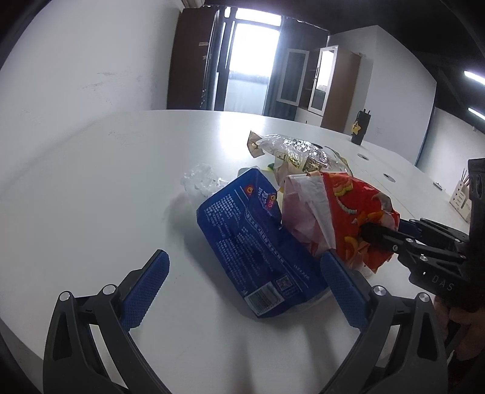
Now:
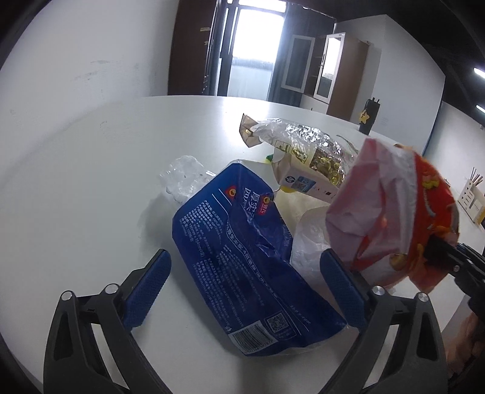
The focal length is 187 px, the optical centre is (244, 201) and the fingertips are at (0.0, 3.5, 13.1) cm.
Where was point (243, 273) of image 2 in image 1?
[256, 248]
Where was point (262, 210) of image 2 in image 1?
[269, 205]
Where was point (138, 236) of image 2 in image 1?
[163, 227]
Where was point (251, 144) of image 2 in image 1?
[255, 155]
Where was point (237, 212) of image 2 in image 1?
[254, 202]
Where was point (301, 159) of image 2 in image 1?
[295, 165]
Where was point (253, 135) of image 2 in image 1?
[258, 147]
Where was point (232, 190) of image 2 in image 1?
[249, 188]
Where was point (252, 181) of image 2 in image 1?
[264, 182]
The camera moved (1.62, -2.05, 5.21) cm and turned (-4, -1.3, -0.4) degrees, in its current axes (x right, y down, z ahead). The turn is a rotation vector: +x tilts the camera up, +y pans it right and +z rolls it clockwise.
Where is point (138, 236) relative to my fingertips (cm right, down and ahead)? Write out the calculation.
Match in image 1: (163, 227)
Lens distortion: too large to triangulate
Estimated depth ≈ 18.6 cm
Right of the camera ≈ -12.2 cm
Down from the camera ≈ 4.0 cm
From the fingertips = (right, down, depth) - fingertips = (-12.2, 4.0, 18.6) - (0.0, 3.5, 13.1) = (-12.2, 0.5, 5.5) cm
Is that point where the fingertips would close? no
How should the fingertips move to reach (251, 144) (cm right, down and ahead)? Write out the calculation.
Match in image 1: (255, 155)
Lens distortion: small
With the camera's turn undone = (255, 155) rotated by (4, 1.3, 0.4) degrees = (260, 141)
Parallax in x = 260 - 251 = 9 px, too small to triangulate
Estimated depth ≈ 20.5 cm
Right of the camera ≈ 0.7 cm
Down from the camera ≈ -6.4 cm
From the fingertips = (right, down, depth) - fingertips = (0.7, -6.4, 20.5) - (0.0, 3.5, 13.1) = (0.7, -9.9, 7.4) cm
Is that point where the fingertips would close? no
